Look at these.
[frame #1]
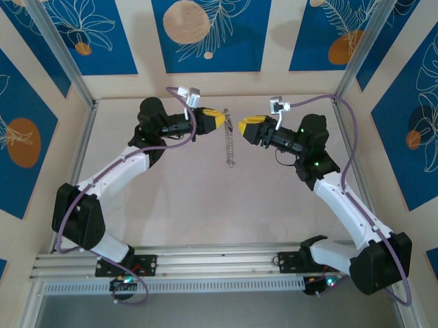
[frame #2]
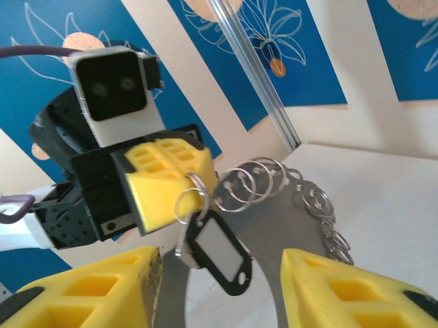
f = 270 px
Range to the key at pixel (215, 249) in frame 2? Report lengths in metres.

0.122 meters.

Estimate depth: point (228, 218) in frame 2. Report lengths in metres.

0.138 meters.

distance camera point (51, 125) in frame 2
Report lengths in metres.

0.233 meters.

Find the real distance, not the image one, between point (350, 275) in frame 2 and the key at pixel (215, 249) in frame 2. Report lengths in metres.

0.064 meters.

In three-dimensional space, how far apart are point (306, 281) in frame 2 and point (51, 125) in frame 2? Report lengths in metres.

0.243 meters.

